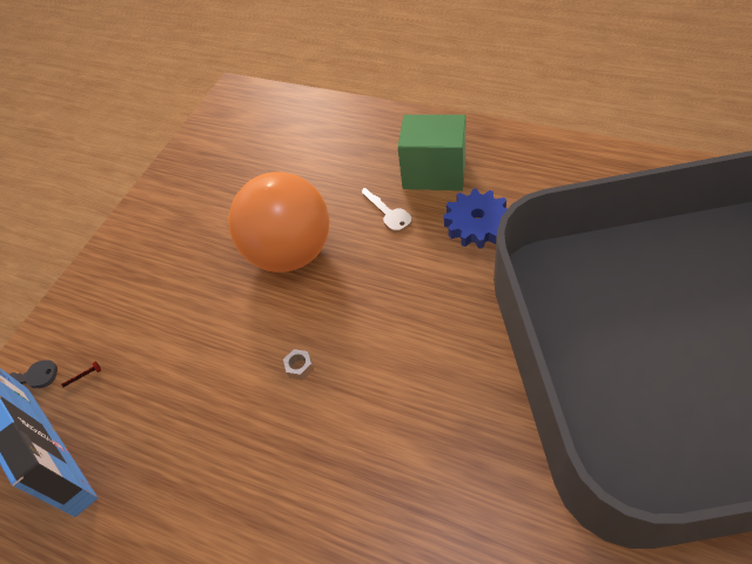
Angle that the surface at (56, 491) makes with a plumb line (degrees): 0 degrees
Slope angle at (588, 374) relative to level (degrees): 0 degrees
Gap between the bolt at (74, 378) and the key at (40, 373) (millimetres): 10 mm
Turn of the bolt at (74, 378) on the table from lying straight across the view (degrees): 32 degrees
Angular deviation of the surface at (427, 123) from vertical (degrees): 90 degrees
